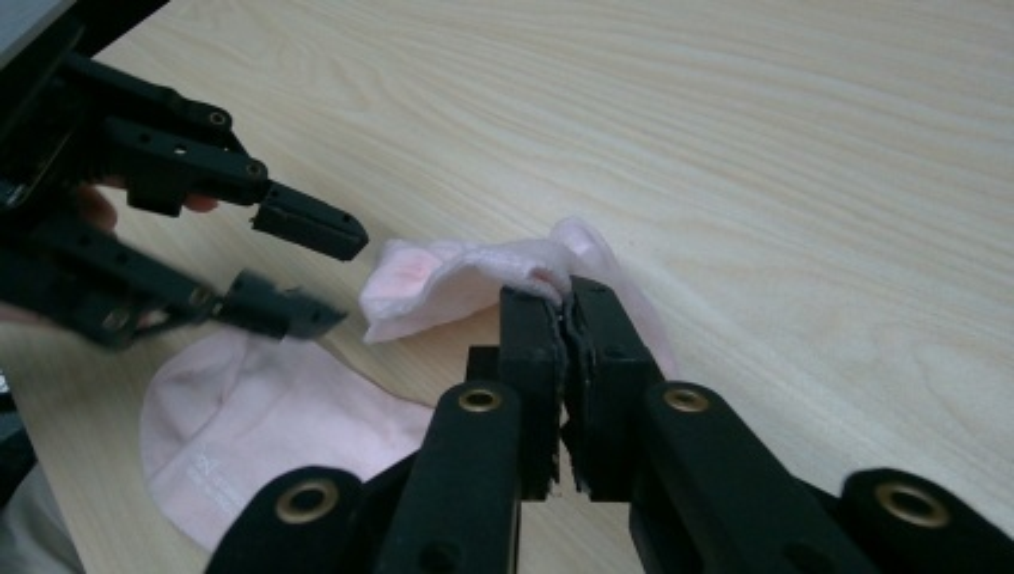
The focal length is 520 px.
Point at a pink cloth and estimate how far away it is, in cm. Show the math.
Position in the image: (259, 410)
Endpoints: (144, 472), (360, 375)
Size in the image = sqrt((360 - 144)^2 + (472 - 375)^2) = 237 px
Actual size ≈ 9.0 cm
Distance = focal length * actual size / size in the image = 520 * 9.0 / 237 = 19.7 cm
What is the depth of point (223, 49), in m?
0.389
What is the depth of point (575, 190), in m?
0.241
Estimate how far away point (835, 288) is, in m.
0.190
